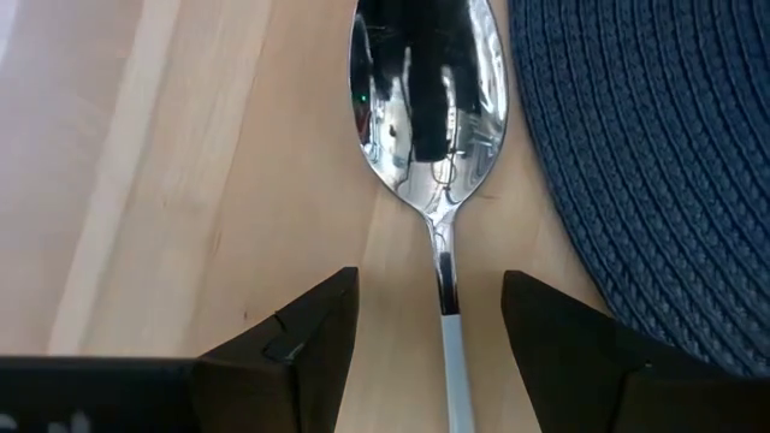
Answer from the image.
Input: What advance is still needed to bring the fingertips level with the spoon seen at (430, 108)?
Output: Approximately 1.8 centimetres.
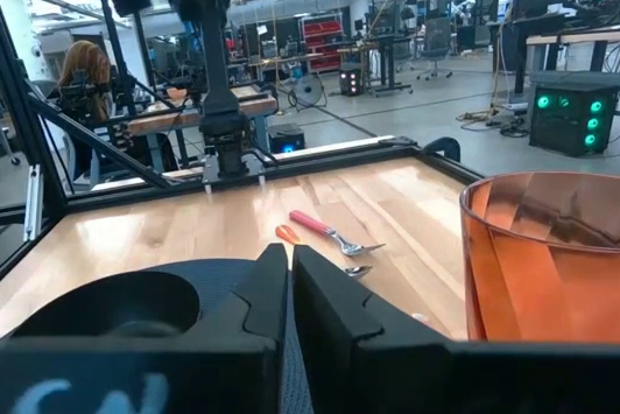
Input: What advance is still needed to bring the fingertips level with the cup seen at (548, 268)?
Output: Approximately 4.3 centimetres.
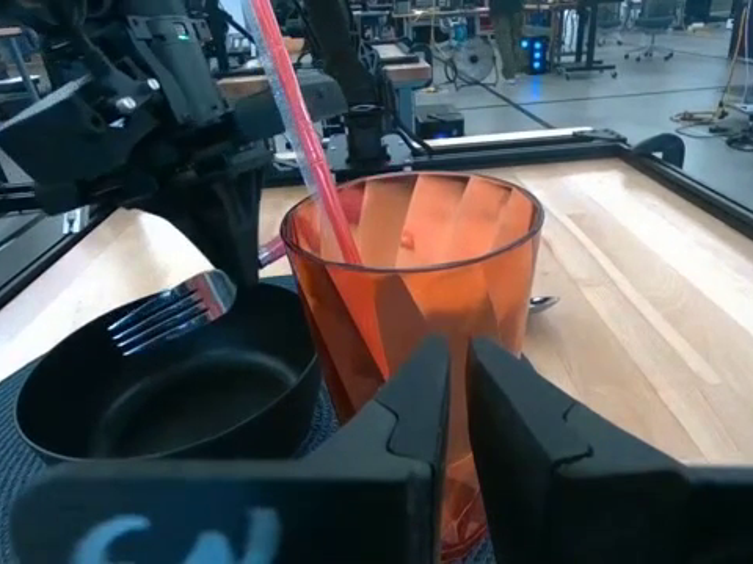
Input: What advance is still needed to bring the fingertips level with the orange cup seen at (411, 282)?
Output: Approximately 3.3 centimetres.
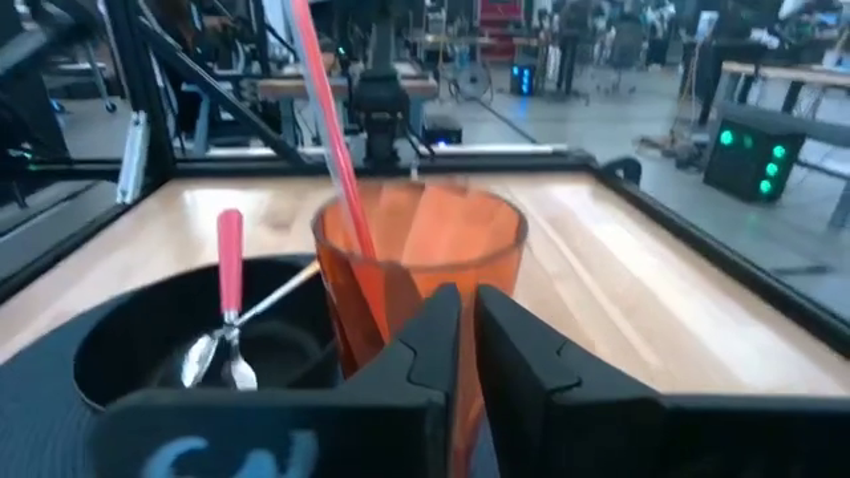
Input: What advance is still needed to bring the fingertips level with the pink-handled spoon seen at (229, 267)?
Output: Approximately 19.8 centimetres.
